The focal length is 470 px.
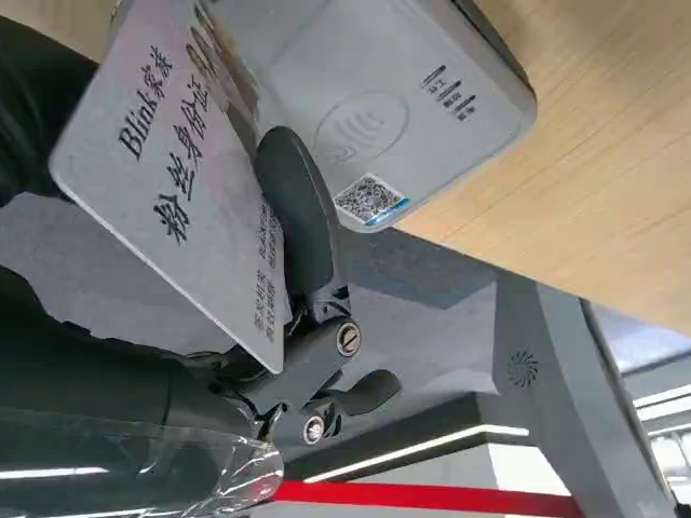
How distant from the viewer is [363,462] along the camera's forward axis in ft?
11.247

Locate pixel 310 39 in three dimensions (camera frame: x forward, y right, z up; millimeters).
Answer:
(129, -10, 61)

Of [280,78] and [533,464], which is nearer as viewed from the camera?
[280,78]

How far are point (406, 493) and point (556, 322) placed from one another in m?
0.628

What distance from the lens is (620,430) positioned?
1080 millimetres

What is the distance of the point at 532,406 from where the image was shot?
1.139 metres

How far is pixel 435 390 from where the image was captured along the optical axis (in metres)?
2.821

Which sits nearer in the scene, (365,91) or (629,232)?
(365,91)

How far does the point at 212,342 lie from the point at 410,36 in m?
2.074

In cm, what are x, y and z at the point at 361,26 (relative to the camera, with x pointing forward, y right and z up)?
(12.8, 0.4, 6.4)

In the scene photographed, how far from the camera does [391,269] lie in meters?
1.631

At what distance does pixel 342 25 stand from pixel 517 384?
1.202 meters

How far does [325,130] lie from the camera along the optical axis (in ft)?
0.509

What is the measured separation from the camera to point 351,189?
180 mm

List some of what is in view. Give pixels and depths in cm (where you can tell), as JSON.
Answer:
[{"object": "bench", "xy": [660, 162], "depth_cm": 22.8}, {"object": "card", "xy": [174, 183]}, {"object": "sensor", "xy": [367, 97], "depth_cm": 14.7}]

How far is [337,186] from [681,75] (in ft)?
0.455

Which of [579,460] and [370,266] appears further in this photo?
[370,266]

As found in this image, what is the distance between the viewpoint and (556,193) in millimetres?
241
